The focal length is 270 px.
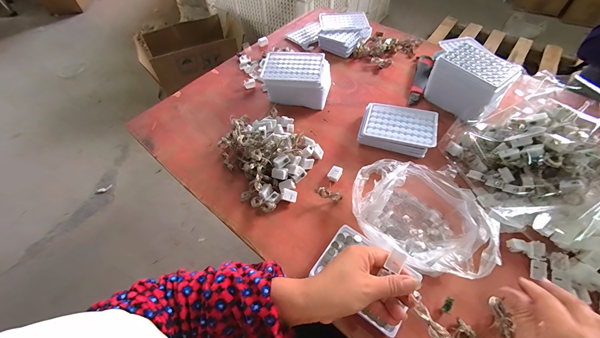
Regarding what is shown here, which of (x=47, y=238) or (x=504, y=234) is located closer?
(x=504, y=234)

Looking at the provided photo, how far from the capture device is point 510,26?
5.608 feet

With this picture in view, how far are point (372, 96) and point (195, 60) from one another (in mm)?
926

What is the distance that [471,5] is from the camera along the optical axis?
1.835 m

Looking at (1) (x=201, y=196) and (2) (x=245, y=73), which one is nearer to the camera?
(1) (x=201, y=196)

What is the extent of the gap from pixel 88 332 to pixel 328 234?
309 millimetres

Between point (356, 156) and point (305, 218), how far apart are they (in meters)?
0.167

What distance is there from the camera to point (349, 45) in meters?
0.693

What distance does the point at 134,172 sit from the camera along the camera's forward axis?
1.130 m

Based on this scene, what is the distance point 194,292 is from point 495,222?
0.409 metres

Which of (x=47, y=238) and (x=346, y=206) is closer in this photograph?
(x=346, y=206)

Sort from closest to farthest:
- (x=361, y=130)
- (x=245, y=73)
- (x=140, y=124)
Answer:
1. (x=361, y=130)
2. (x=140, y=124)
3. (x=245, y=73)

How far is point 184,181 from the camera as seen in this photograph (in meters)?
0.508

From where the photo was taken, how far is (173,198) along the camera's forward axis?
103.1 cm

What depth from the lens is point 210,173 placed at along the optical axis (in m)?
0.513

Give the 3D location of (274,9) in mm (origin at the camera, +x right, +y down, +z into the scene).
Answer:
(-114, -721, 1202)

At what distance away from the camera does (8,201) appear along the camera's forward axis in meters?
1.065

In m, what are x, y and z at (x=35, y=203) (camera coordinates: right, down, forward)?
(-1.062, 0.138, 1.068)

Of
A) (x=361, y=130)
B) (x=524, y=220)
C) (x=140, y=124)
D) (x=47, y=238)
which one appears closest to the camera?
(x=524, y=220)

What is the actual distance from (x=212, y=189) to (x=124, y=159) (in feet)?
2.959

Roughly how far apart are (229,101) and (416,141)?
0.416 metres

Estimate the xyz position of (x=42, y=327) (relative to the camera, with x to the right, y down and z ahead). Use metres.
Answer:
(-0.215, 0.132, 0.222)

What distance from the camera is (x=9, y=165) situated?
3.765ft
